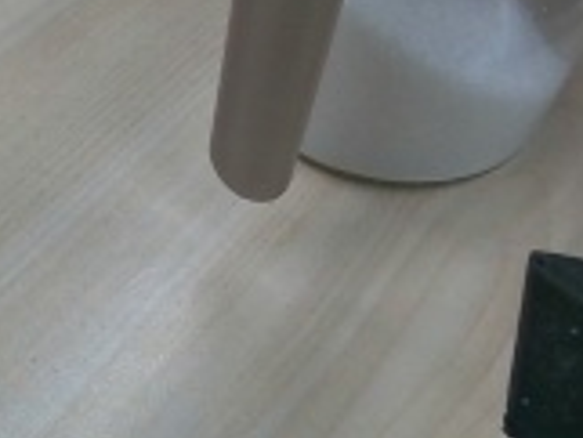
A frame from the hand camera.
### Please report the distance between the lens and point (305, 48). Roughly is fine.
13 centimeters

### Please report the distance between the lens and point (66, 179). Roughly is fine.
18 centimeters

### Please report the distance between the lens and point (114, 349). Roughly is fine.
16 centimeters

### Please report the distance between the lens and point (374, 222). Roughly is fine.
19 centimeters

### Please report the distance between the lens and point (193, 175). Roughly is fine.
19 centimeters

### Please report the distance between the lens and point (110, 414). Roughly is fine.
15 centimeters

